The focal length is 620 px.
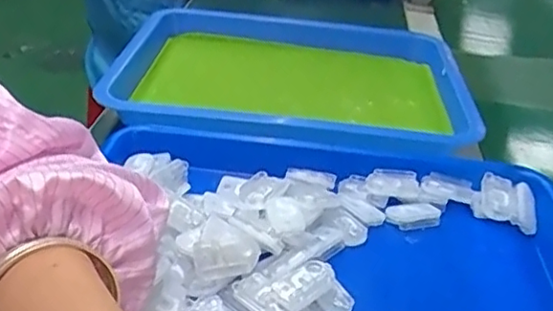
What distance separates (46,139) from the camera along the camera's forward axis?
306 mm

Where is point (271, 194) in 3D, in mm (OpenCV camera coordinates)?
(-3, 26, 406)

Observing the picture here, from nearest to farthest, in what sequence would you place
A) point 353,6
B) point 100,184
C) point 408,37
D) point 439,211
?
point 100,184
point 439,211
point 408,37
point 353,6

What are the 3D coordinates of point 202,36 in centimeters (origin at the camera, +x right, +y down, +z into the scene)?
(-8.6, -13.7, 71.8)

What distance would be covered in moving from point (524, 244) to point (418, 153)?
0.102m

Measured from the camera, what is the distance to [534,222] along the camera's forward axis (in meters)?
0.432

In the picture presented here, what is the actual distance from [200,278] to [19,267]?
12.4 centimetres

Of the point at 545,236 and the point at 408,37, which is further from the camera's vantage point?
the point at 408,37

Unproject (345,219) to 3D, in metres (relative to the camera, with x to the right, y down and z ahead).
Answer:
(0.047, 0.044, 0.419)

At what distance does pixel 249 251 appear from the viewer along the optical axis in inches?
13.89

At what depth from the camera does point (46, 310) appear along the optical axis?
0.694ft

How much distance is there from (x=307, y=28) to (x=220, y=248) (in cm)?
45.6

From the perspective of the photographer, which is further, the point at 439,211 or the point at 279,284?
the point at 439,211

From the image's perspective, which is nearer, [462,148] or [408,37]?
[462,148]

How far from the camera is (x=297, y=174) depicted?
0.452 metres

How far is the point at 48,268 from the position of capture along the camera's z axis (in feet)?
0.765

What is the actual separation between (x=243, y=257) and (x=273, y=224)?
0.033m

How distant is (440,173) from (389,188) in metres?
0.045

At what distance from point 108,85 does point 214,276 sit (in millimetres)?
262

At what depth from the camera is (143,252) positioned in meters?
0.283

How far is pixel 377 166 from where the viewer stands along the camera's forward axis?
46.9 cm

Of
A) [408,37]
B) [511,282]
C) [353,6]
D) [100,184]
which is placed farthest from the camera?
[353,6]

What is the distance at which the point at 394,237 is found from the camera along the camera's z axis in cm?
41.9
